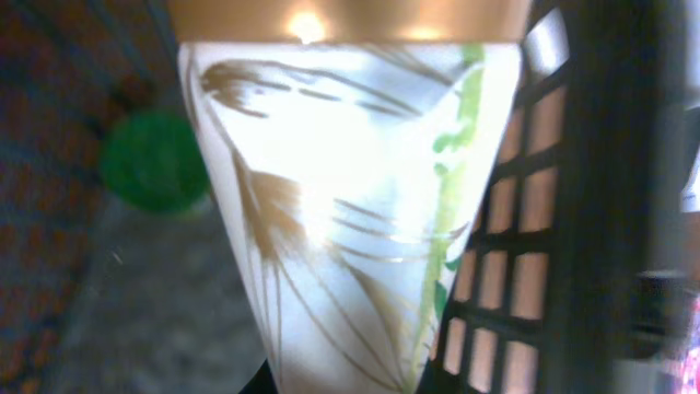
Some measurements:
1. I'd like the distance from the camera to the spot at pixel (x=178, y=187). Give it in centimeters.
24.1 cm or so.
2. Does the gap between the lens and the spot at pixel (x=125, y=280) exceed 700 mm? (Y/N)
N.
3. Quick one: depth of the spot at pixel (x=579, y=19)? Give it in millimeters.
Depth: 138 mm.
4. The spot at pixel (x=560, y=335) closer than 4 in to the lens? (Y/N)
N.
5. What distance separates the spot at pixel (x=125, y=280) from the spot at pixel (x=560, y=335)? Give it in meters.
It comes to 0.311 m.
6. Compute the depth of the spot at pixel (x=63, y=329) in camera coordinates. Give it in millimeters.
Estimated at 273 mm.
